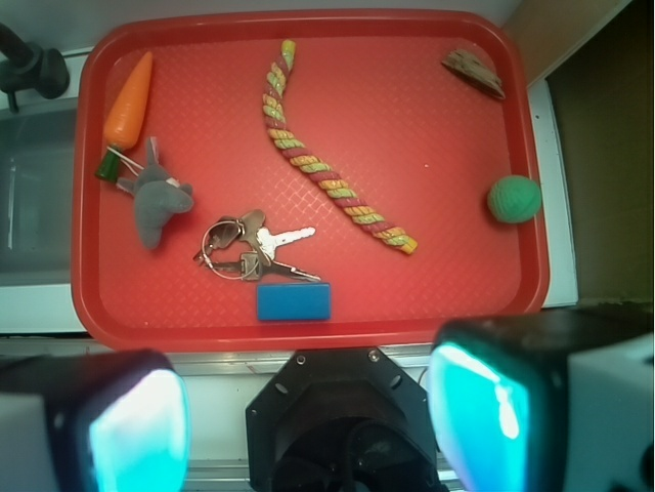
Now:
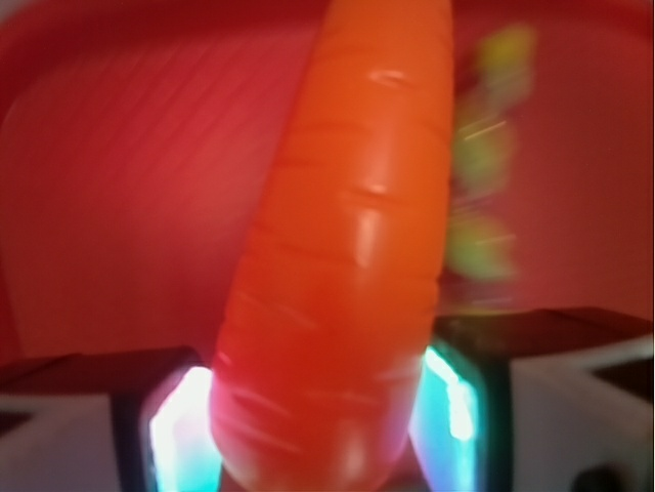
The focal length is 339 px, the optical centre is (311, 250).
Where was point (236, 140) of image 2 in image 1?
[198, 75]
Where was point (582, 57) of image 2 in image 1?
[353, 49]
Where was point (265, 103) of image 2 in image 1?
[211, 62]
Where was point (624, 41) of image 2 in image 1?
[382, 41]
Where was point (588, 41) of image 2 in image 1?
[358, 42]
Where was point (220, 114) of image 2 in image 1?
[194, 65]
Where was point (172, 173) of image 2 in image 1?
[172, 85]
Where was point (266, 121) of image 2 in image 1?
[210, 69]
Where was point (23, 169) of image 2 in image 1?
[116, 79]
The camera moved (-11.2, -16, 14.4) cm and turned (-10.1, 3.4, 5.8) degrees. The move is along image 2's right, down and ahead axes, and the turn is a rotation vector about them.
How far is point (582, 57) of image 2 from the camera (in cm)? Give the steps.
Same point in image 1: (353, 49)
Lens distortion: too large to triangulate
Estimated depth ≈ 12.6 cm
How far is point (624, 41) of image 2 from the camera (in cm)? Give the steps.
Same point in image 1: (382, 41)
Lens distortion: too large to triangulate
Estimated depth ≈ 12.6 cm
